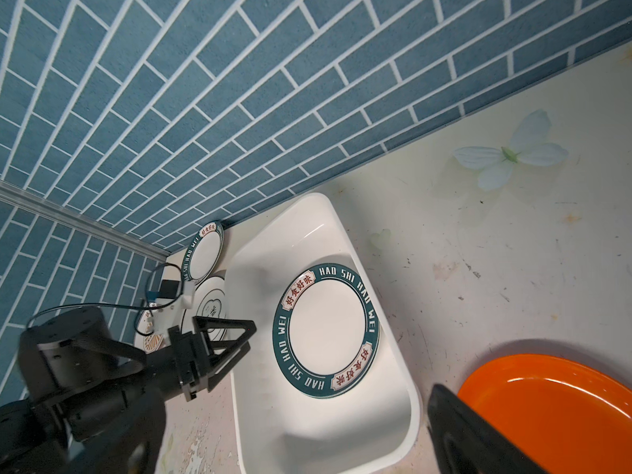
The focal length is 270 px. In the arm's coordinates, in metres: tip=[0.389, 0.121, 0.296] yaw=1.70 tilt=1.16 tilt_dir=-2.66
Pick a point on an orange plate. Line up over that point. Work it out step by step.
Orange plate: pixel (576, 420)
Where the gripper would land: (455, 419)
Offset right in the picture ≈ 0.095 m
Offset up in the picture ≈ -0.003 m
Picture right, in the arm's axes = (cos(yaw), sin(yaw)) = (cos(1.70), sin(1.70)) = (-0.129, 0.992)
Picture up, in the arm's axes = (-sin(yaw), cos(yaw)) = (-0.992, -0.129)
Move = offset right · picture right + offset up · picture up = 0.095 · (-0.129, 0.992) + (-0.003) · (-0.992, -0.129) = (-0.009, 0.095) m
New position = tip + move = (0.389, 0.121) + (-0.009, 0.095) = (0.380, 0.216) m
Distance to move = √((-0.009)² + 0.095²) = 0.095 m
Already lined up (within 0.02 m)? 0.095 ≥ 0.02, so no
